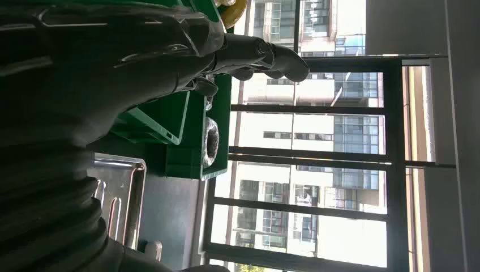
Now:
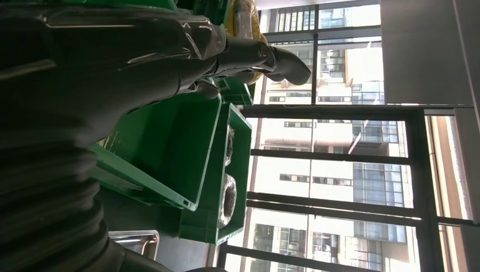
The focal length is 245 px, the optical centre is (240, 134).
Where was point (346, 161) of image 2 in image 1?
[328, 115]
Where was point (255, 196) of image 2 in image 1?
[240, 150]
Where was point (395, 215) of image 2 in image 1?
[369, 161]
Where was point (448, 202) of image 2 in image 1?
[416, 148]
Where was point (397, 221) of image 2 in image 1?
[370, 167]
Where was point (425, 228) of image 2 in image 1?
[394, 171]
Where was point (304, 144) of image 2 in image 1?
[287, 100]
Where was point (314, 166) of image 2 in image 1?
[296, 121]
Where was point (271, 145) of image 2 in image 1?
[254, 102]
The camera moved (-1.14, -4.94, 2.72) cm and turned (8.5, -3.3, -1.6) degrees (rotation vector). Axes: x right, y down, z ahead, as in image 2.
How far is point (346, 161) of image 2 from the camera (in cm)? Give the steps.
In image 1: (328, 115)
Lens distortion: small
With the camera's turn undone = (328, 115) rotated by (-8.5, 3.3, 1.6) degrees = (344, 154)
Disparity in y = 154 - 161 = -7 px, too small to triangulate
Depth by eye: about 165.3 cm
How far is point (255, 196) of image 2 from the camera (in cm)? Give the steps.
In image 1: (240, 150)
Lens distortion: small
With the camera's turn undone = (240, 150) rotated by (-8.5, 3.3, 1.6) degrees = (253, 187)
Disparity in y = 187 - 196 = -9 px, too small to triangulate
Depth by eye: about 175.9 cm
